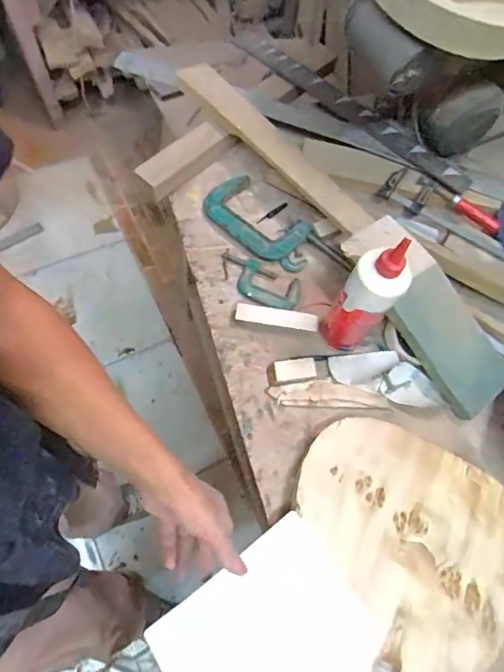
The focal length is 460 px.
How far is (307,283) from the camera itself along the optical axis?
73.9 cm

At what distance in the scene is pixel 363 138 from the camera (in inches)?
31.16

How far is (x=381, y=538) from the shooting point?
0.542 meters

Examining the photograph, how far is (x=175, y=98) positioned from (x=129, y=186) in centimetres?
43.9

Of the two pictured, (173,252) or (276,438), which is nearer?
(276,438)

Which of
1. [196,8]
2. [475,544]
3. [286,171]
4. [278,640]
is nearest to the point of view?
[278,640]

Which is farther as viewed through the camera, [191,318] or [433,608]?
[191,318]

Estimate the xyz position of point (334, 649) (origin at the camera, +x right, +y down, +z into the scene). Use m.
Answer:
(0.086, 0.329, 0.487)

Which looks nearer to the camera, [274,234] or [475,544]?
[475,544]

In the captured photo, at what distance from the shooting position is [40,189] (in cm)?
149.7

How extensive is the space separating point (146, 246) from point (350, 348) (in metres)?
1.007

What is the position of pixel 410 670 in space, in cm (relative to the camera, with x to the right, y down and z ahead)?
(16.6, 35.0, 48.7)

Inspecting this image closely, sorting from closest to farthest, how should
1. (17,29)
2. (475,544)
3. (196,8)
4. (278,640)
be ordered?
(278,640) < (475,544) < (17,29) < (196,8)

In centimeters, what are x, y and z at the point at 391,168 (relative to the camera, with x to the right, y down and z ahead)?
(23.6, -28.3, 78.7)

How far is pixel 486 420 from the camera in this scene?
0.652 meters

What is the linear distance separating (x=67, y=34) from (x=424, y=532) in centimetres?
151.4

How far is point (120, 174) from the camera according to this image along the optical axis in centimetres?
159.4

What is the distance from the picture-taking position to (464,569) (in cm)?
53.5

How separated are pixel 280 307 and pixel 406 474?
0.286 m

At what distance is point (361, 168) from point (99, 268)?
98.0 cm

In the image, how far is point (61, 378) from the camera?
0.397 metres

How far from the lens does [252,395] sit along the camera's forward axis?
0.642 meters

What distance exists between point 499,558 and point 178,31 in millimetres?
1744
